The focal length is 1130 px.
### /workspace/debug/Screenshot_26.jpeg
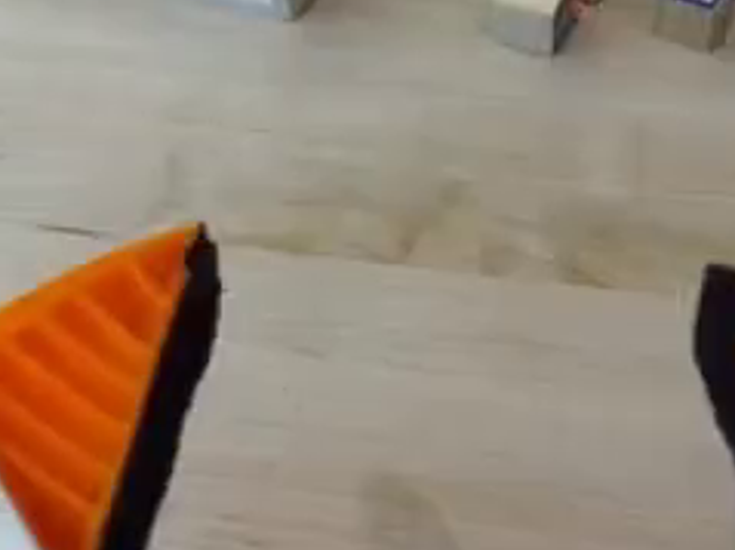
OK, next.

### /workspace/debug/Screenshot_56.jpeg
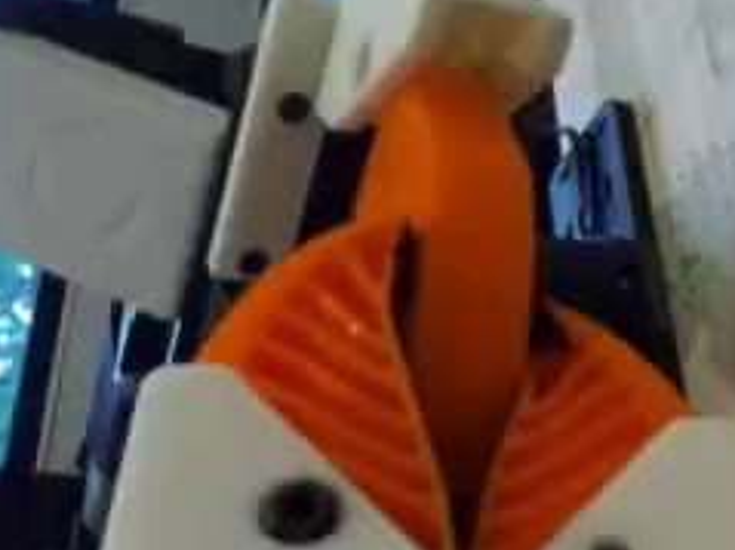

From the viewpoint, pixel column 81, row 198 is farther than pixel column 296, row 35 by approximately 6.3 centimetres.
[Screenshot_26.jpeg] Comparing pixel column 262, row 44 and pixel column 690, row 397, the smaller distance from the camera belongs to pixel column 690, row 397.
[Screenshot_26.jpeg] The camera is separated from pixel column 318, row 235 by 49.3 centimetres.
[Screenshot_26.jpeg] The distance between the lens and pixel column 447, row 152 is 50.5 centimetres.
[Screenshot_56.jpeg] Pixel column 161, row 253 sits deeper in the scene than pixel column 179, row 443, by 13.6 centimetres.
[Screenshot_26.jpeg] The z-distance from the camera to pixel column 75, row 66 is 55.4 centimetres.
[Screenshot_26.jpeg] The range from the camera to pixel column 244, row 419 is 45.6 centimetres.
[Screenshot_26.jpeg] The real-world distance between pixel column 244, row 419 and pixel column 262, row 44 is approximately 19.3 centimetres.
